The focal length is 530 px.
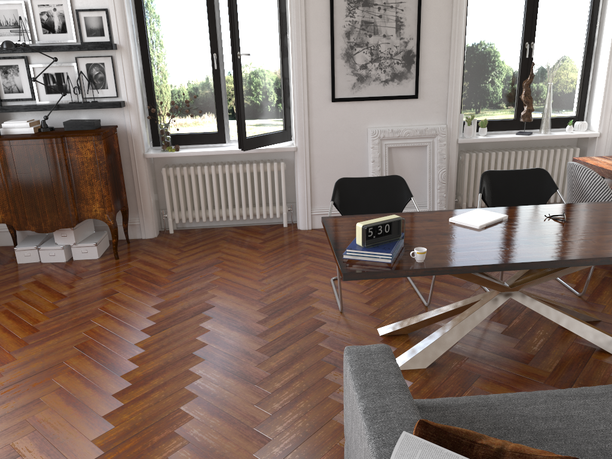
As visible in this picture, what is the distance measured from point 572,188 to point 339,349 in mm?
2511

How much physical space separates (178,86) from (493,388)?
4211 mm

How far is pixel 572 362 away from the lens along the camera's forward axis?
10.4 feet

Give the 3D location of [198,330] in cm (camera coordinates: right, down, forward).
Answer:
(-75, 63, 370)

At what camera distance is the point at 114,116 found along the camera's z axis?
525cm

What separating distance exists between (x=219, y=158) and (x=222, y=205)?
54 cm

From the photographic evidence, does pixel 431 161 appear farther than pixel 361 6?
Yes

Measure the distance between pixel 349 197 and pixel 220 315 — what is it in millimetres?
1342

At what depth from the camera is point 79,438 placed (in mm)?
2679

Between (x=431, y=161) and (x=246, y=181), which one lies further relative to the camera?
(x=246, y=181)

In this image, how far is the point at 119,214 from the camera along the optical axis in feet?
18.3

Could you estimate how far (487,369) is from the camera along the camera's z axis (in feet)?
10.3

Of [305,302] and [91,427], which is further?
[305,302]

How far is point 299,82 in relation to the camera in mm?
5253

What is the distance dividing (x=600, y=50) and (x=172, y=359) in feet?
17.4

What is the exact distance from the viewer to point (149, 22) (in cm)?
525

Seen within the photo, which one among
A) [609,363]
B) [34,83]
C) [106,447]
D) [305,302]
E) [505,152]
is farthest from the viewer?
[505,152]

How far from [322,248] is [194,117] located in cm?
196

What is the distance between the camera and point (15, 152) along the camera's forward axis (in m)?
4.61

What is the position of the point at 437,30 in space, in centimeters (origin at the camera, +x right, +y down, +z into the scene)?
(130, -207, 522)

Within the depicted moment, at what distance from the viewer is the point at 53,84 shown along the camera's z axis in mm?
5080

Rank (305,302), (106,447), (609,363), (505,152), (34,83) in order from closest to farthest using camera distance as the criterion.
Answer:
(106,447) → (609,363) → (305,302) → (34,83) → (505,152)

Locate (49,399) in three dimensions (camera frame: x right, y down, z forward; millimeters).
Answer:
(-1449, 897, 2999)
